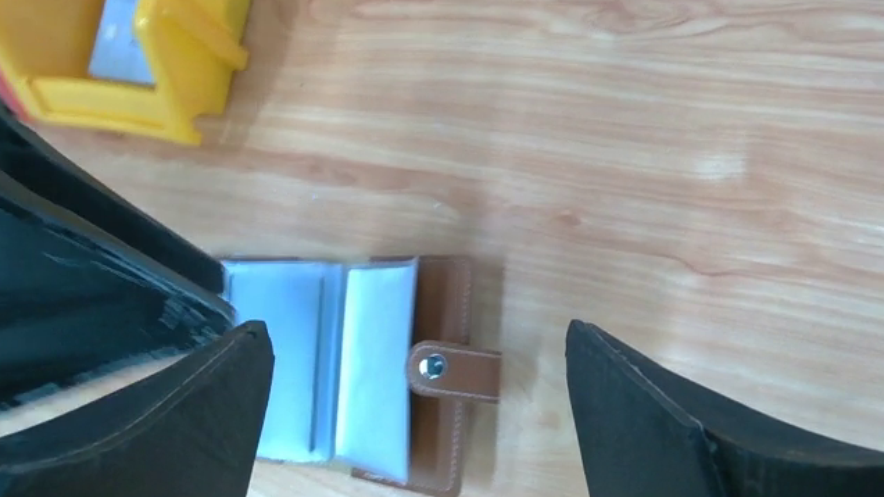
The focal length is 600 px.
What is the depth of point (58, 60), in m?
0.345
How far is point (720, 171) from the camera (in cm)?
25.3
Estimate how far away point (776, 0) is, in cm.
25.6
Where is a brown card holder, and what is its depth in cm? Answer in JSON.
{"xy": [454, 371], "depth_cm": 23.6}
